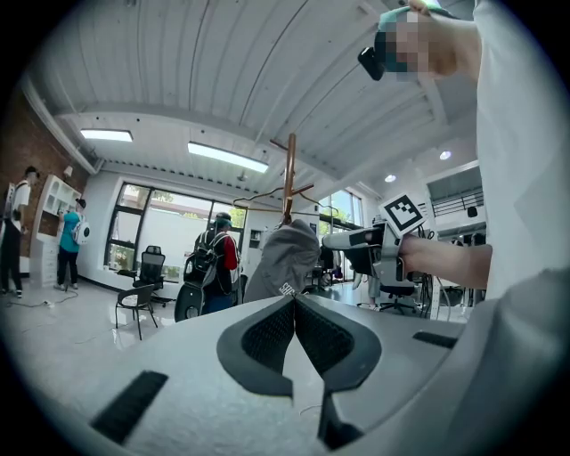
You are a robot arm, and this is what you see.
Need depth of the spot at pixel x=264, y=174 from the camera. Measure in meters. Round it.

2.77 meters

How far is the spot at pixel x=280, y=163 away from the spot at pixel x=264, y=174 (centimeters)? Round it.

50 centimeters

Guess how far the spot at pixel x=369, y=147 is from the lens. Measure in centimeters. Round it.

178 centimeters

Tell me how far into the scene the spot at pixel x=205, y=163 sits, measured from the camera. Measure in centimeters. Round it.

240 centimeters

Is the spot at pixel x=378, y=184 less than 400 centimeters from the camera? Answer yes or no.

no

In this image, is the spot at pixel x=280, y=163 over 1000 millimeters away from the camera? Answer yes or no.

yes

